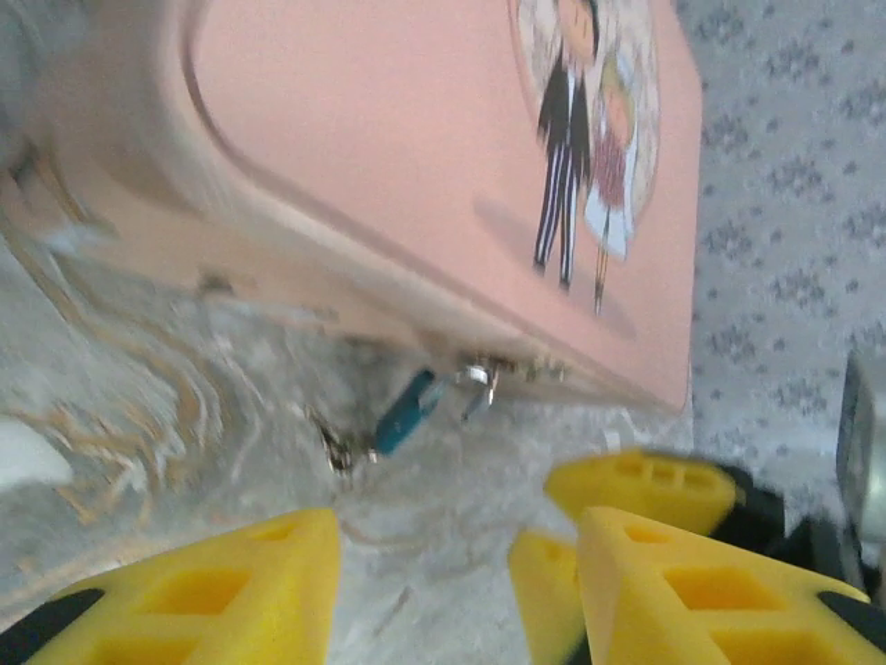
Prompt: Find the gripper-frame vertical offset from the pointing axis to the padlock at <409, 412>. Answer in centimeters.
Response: down by 3.2

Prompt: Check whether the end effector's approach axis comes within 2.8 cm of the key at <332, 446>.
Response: nope

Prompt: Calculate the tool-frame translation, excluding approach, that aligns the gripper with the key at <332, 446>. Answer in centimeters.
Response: left by 4.4, down by 4.9

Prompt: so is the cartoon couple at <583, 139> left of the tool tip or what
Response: nope

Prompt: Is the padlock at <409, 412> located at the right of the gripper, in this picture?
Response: nope

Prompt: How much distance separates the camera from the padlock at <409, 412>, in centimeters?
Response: 18.4

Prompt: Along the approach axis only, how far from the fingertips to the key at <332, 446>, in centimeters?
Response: 8.9

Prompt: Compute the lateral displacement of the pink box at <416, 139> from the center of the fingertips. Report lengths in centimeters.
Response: left by 0.8

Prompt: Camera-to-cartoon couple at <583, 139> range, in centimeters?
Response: 16.0

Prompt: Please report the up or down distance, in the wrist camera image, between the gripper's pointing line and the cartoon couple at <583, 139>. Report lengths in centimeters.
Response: up by 5.4

